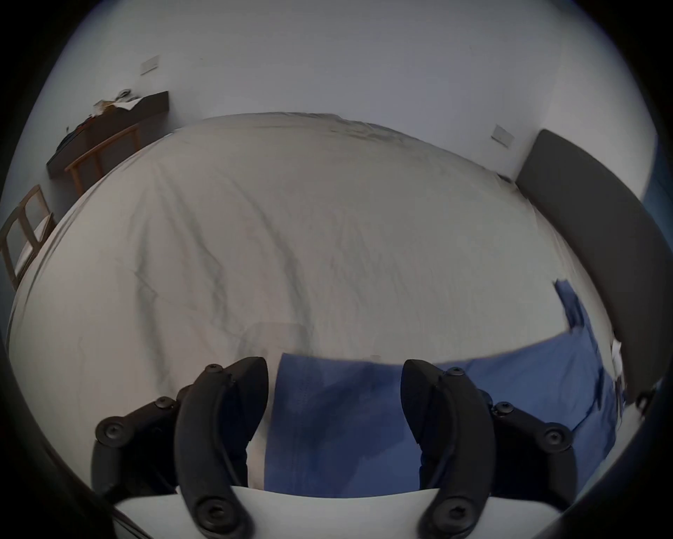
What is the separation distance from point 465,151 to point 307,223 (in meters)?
1.203

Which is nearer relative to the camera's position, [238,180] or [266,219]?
[266,219]

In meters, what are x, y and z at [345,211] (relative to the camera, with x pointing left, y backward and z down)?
(-0.011, -0.255, -0.077)

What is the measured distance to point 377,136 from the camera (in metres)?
0.636

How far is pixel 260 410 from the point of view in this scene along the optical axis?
0.085 metres

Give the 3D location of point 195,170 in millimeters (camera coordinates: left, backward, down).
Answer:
(273, -292, -193)

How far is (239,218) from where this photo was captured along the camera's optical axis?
0.703 feet

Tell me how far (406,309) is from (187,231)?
0.252 meters

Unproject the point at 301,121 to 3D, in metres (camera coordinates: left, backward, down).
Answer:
(0.143, -0.664, -0.610)

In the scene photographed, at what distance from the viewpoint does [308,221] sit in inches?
8.96

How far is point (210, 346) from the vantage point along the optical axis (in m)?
0.120

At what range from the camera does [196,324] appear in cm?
12.8

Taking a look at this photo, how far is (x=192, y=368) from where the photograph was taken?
10.6 cm

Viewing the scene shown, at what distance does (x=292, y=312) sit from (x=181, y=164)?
1.449ft

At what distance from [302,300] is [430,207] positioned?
0.284m

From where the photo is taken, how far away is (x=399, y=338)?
15.0 centimetres

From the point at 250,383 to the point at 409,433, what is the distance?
0.117 meters

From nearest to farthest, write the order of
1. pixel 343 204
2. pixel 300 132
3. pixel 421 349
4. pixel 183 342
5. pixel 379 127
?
pixel 183 342 → pixel 421 349 → pixel 343 204 → pixel 300 132 → pixel 379 127

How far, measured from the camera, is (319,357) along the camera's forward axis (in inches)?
5.20

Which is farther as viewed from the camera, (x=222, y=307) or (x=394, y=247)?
(x=394, y=247)

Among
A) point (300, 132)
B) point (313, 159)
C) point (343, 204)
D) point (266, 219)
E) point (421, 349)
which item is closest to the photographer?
point (421, 349)

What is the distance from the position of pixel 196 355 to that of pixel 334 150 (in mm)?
491

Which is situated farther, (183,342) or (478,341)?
(478,341)
